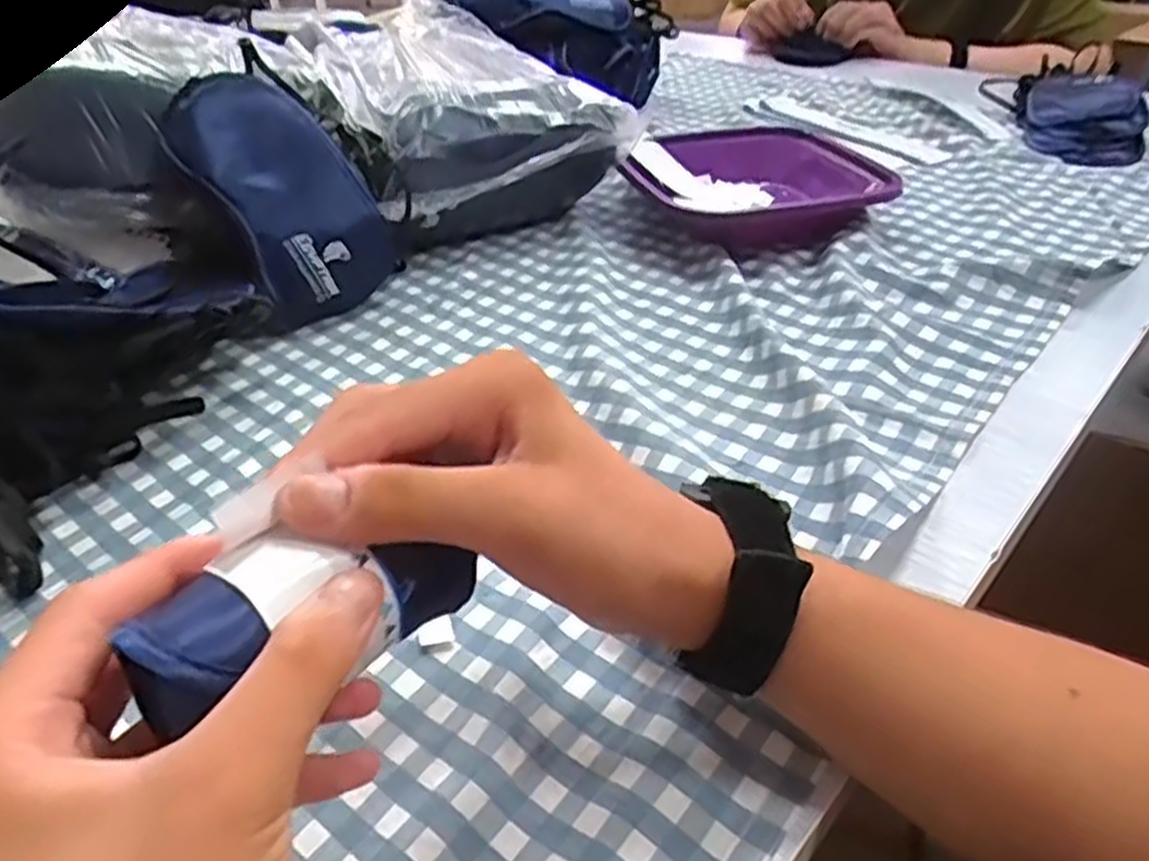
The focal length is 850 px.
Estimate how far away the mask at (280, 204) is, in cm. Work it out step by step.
Edge pixels: (213, 74), (345, 312)
Actual size: about 17.4 cm
Size in the image = sqrt((345 - 213)^2 + (312 - 74)^2) = 272 px
Distance = focal length * actual size / size in the image = 850 * 17.4 / 272 = 54.4 cm
